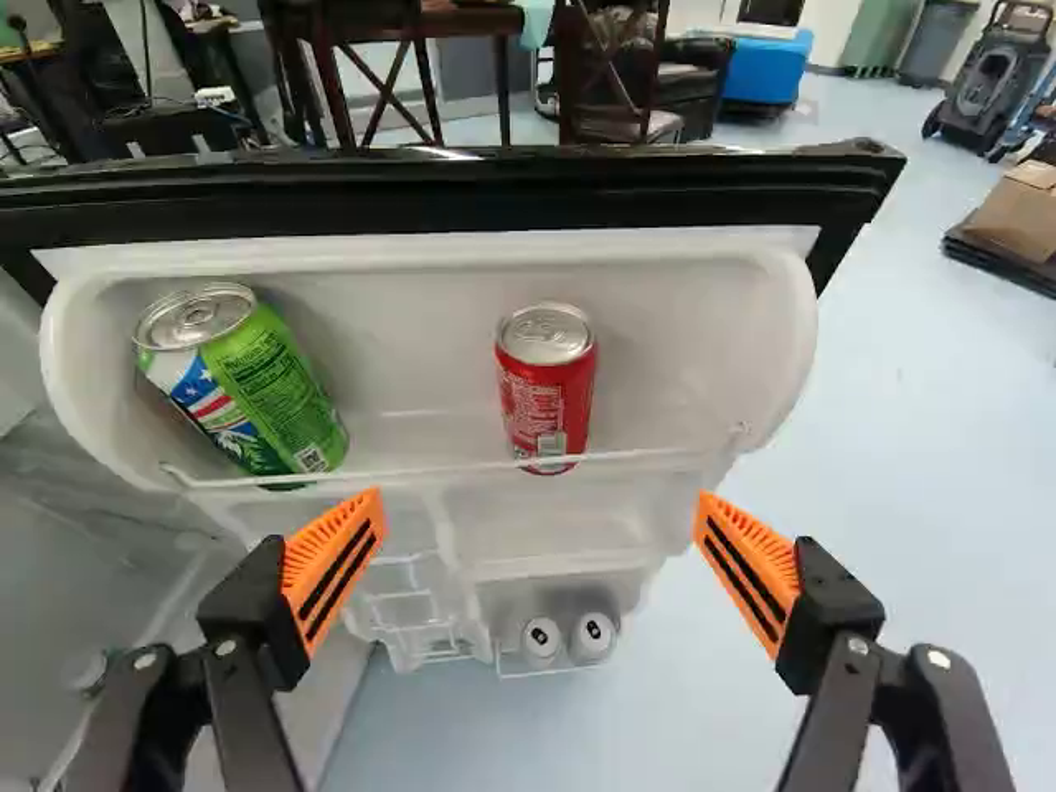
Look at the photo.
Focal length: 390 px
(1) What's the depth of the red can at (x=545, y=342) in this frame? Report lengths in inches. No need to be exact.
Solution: 8 inches
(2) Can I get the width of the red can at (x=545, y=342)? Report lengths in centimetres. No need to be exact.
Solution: 5 centimetres
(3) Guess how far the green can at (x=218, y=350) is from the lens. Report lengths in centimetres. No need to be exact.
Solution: 18 centimetres
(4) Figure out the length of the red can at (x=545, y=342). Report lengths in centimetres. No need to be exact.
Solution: 9 centimetres
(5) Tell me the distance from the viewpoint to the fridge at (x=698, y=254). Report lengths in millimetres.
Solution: 208 millimetres
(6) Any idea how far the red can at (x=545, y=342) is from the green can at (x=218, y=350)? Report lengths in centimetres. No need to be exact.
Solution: 15 centimetres
